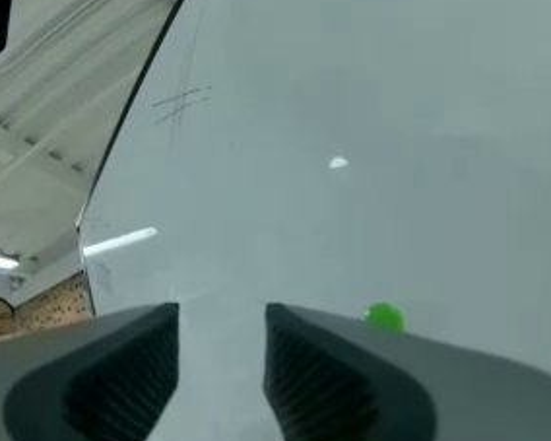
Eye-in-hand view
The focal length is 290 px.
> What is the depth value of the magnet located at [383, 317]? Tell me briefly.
Maybe 21.9 cm.
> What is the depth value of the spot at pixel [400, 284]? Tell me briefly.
Maybe 21.0 cm.
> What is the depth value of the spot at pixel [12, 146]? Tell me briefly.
Maybe 147.6 cm.
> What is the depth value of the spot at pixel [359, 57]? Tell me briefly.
Maybe 20.8 cm.
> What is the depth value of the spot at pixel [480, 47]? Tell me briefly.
Maybe 15.5 cm.
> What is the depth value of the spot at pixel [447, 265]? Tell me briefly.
Maybe 18.9 cm.
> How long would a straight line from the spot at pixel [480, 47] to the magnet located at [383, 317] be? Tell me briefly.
19.6 cm
